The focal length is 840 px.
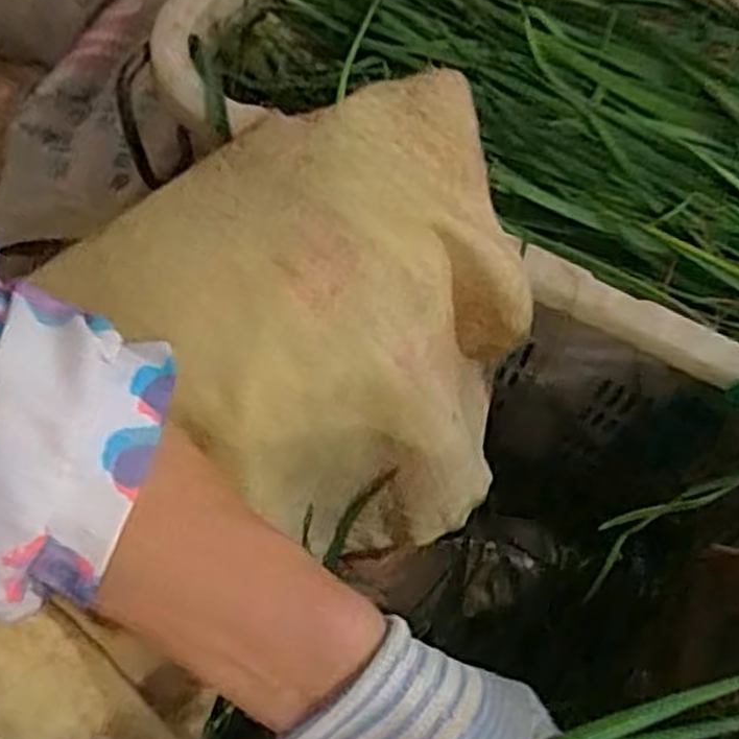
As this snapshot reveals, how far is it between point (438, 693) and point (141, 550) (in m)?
0.124

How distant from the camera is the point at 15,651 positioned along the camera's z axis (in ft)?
1.185

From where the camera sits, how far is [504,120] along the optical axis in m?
0.572

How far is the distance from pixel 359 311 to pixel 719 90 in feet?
1.303

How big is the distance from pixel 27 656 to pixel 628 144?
0.478m

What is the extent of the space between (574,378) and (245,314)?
0.315 meters

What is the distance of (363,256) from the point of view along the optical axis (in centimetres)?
37.0

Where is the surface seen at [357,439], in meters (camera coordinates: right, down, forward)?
(-0.005, 0.038, 0.442)

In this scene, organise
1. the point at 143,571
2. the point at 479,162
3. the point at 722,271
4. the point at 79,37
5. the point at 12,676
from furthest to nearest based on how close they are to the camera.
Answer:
the point at 79,37 → the point at 722,271 → the point at 479,162 → the point at 12,676 → the point at 143,571

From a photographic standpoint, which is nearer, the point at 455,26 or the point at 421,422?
the point at 421,422

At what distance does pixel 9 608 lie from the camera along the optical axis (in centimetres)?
32.7

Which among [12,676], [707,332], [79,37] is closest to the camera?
[12,676]

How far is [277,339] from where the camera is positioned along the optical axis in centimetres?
36.8

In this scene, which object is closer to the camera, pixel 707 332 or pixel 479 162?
pixel 479 162

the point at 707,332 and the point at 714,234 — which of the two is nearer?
the point at 707,332

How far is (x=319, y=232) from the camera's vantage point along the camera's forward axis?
1.190 feet

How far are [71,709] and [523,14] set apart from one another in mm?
522

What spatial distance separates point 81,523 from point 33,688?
99 millimetres

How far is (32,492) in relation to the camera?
30.9cm

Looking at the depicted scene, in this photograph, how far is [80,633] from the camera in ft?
1.217

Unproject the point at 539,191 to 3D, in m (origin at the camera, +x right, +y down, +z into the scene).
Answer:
(0.115, -0.118, 0.561)

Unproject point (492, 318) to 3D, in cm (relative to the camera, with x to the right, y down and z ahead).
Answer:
(7.3, -2.9, 49.0)

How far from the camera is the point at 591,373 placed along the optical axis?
1.936 feet
